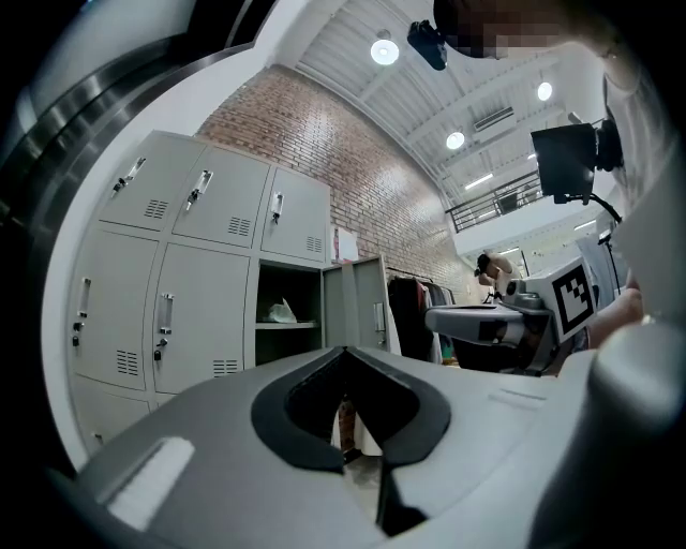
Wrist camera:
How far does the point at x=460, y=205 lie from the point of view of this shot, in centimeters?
406.9 cm
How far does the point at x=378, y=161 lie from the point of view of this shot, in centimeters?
227.6 cm
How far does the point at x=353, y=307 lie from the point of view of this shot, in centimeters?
53.7 cm
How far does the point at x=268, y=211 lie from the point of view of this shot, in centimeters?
55.8 cm
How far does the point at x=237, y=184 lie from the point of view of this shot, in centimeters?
49.5 cm
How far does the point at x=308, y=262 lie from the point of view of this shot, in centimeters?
61.8 cm
